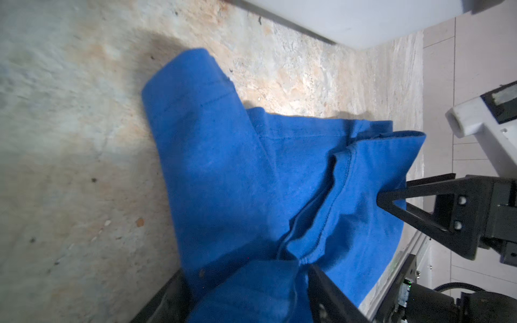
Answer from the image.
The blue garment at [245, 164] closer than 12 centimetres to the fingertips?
yep

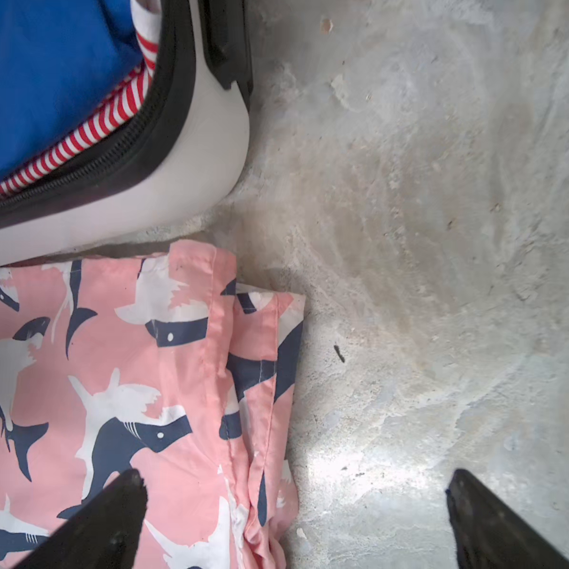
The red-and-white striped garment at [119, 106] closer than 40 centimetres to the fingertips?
yep

